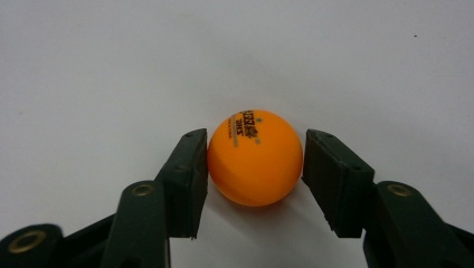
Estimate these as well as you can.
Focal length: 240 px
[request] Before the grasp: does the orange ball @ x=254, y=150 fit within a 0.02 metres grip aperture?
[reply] No.
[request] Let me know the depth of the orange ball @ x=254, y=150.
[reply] 3.2 inches.
